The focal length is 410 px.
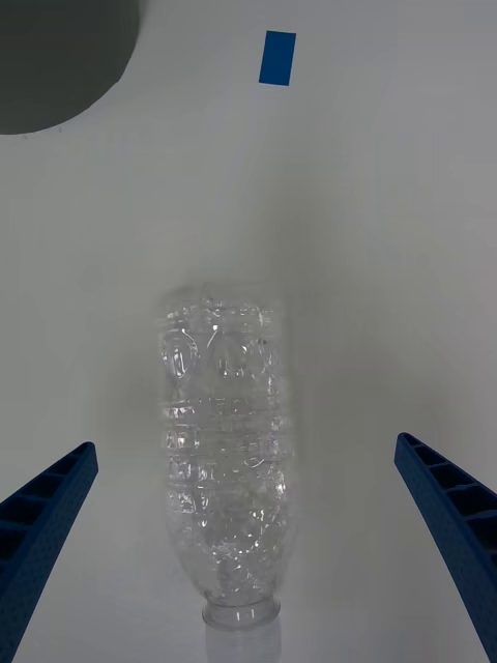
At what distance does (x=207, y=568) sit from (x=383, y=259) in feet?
0.595

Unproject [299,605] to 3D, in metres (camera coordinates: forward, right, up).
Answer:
(0.204, 0.028, -0.137)

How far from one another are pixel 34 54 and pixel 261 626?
0.933 ft

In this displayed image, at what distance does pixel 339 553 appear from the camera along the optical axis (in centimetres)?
20.7

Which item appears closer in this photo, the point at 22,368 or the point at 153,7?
the point at 22,368

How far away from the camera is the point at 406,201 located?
23.7 cm

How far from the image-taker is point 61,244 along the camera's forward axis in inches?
9.31

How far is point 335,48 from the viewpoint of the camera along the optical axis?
254mm

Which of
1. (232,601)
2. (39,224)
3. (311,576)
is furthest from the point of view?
(39,224)

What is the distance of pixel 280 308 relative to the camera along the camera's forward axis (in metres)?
0.228

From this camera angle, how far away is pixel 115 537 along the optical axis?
0.690ft

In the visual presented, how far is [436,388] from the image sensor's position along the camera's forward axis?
0.719 feet

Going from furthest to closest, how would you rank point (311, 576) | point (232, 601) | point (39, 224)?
point (39, 224) → point (311, 576) → point (232, 601)

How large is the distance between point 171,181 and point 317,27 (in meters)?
0.139

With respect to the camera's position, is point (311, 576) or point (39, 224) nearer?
point (311, 576)

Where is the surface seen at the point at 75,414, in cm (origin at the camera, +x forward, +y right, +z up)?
(22.1, -9.2, -4.4)

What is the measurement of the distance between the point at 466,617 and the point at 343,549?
68mm

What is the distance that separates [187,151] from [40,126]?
0.092 m

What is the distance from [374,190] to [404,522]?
185 mm

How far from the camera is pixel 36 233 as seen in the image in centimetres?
23.8

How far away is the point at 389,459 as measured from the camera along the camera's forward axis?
0.702 ft

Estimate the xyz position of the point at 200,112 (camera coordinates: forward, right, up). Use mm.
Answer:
(249, -27, 137)
